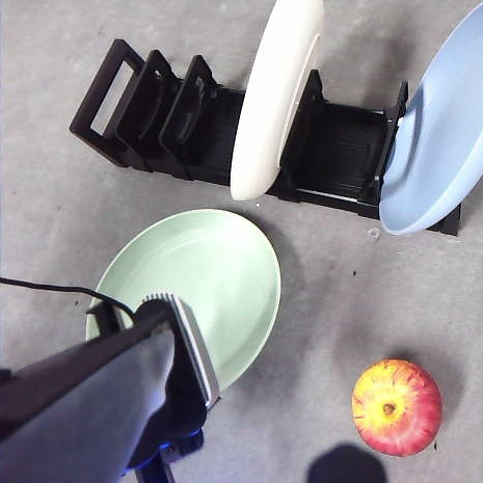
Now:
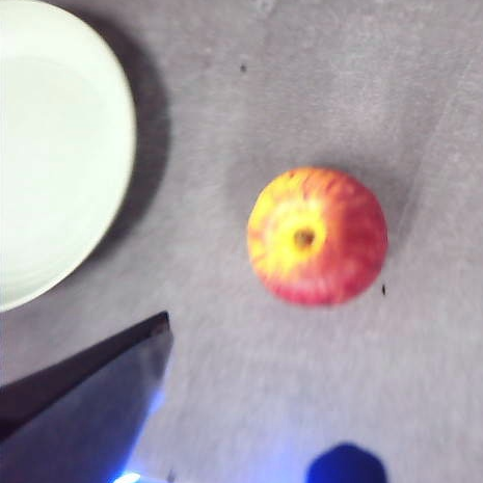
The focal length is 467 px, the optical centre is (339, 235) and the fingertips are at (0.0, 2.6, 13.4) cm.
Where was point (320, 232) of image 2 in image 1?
[400, 408]
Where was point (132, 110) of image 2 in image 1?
[279, 290]
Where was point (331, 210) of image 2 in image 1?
[409, 394]
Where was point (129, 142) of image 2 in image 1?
[275, 310]
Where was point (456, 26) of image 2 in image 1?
out of view
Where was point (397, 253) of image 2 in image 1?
[447, 421]
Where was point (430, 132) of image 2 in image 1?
[477, 337]
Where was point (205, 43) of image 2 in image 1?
[331, 252]
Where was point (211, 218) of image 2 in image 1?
[321, 373]
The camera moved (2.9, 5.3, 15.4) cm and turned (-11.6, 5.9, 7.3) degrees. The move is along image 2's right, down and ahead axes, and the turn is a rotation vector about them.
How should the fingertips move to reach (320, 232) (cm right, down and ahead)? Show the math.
In image 1: (400, 408)
Lens distortion: small
Corrected for the turn = (400, 408) rotated by (11.6, -5.9, -7.3) degrees = (364, 300)
Shift in y = 300 − 232 = 68 px
Pixels from centre = 300 − 235 = 65 px
Depth = (focal length × move down − pixels from centre × move ahead) / shift = (467 × 5.3 − 65 × 15.4) / 68 = (2475.1 − 1001) / 68 = 1474.1 / 68 = 21.7 cm
Right of the camera = (x − centre x) × depth / focal length = (320 − 339) × 21.7 / 467 = -0.9 cm
Down from the camera = (y − centre y) × depth / focal length = (232 − 235) × 21.7 / 467 = -0.1 cm
Offset = (right, down, depth) − fingertips = (-0.9, -0.1, 21.7) − (0.0, 2.6, 13.4) = (-0.9, -2.7, 8.3) cm
Is that point where the fingertips would close? no
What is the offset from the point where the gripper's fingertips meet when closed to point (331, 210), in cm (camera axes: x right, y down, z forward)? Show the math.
In image 1: (409, 394)
Lens distortion: small
Corrected for the turn = (409, 394) rotated by (11.6, -5.9, -7.3) degrees = (371, 287)
Shift in y = 287 − 210 = 77 px
Pixels from centre = 287 − 235 = 52 px
Depth = (focal length × move down − pixels from centre × move ahead) / shift = (467 × 5.3 − 52 × 15.4) / 77 = (2475.1 − 800.8) / 77 = 1674.3 / 77 = 21.7 cm
Right of the camera = (x − centre x) × depth / focal length = (331 − 339) × 21.7 / 467 = -0.4 cm
Down from the camera = (y − centre y) × depth / focal length = (210 − 235) × 21.7 / 467 = -1.2 cm
Offset = (right, down, depth) − fingertips = (-0.4, -1.2, 21.7) − (0.0, 2.6, 13.4) = (-0.4, -3.8, 8.3) cm
Is that point where the fingertips would close? no
